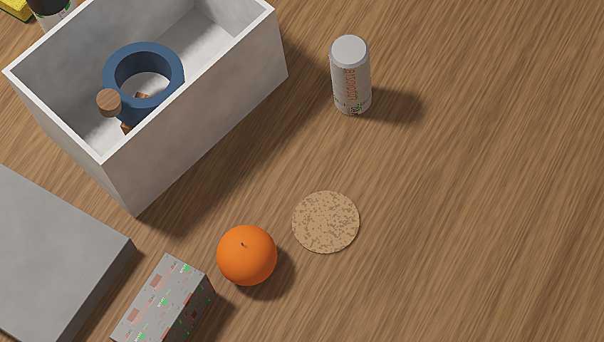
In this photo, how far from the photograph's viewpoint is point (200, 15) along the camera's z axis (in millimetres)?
1484

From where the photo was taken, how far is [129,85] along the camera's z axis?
1442mm

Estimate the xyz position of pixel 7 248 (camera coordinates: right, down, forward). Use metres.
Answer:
(-0.389, 0.102, 1.308)

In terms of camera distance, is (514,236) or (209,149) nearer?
(514,236)

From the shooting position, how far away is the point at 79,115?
142.8cm

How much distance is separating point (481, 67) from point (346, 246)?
0.331 meters

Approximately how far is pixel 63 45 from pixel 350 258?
0.474m

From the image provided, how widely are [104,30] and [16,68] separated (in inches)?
5.63

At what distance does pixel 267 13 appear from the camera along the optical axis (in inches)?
50.12

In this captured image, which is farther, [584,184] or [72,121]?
[72,121]

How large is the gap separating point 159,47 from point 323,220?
32.3 centimetres

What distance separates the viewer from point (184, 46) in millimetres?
1462

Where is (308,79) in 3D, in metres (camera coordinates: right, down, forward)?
(0.010, -0.131, 1.423)

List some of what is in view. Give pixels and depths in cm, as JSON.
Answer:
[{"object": "cylinder", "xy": [109, 102], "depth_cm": 126.8}]

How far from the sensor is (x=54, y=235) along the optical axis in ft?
4.297

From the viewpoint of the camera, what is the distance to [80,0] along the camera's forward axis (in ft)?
4.985

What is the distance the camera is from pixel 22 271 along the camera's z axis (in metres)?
1.292
